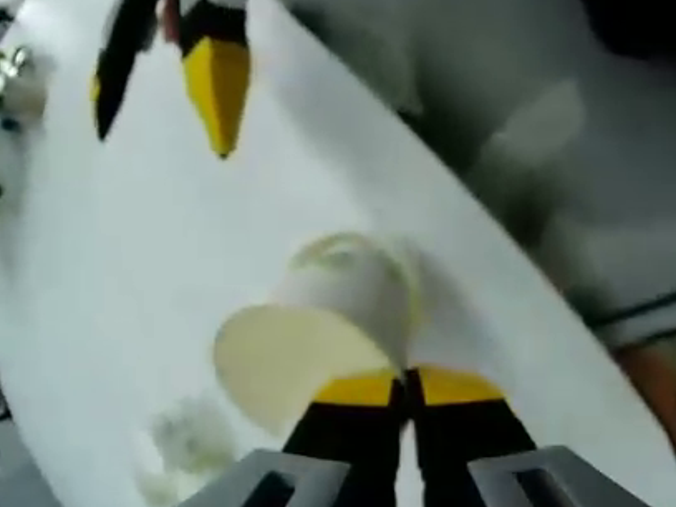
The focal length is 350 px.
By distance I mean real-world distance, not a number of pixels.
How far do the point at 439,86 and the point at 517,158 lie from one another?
81 millimetres

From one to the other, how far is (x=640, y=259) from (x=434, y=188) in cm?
15.0

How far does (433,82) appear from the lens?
9.40 inches

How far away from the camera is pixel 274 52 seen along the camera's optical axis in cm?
28.2

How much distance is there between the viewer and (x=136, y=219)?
0.334 metres

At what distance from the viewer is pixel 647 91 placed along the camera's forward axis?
109mm

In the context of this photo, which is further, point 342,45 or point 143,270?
point 143,270

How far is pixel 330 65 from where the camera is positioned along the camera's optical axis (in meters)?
0.264

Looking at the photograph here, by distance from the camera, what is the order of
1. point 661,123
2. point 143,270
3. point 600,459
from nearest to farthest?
point 661,123 → point 600,459 → point 143,270

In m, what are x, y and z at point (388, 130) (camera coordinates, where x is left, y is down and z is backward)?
(-0.036, -0.091, -0.248)

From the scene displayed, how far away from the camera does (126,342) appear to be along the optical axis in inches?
13.47

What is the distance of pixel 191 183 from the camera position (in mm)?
307

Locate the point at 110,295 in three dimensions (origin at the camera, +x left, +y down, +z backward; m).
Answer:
(0.271, 0.056, -0.351)

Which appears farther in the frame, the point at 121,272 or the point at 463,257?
the point at 121,272

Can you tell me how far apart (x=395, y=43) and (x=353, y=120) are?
0.071m

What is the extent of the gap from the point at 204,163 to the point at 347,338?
0.262 m

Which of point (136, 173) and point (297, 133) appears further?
point (136, 173)

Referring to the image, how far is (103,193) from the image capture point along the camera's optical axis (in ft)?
1.178

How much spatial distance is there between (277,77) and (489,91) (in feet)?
0.591

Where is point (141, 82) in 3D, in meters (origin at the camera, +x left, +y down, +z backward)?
(0.250, -0.195, -0.345)

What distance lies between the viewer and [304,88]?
271 millimetres

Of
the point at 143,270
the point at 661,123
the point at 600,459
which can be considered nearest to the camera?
the point at 661,123

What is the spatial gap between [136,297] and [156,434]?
0.153 metres
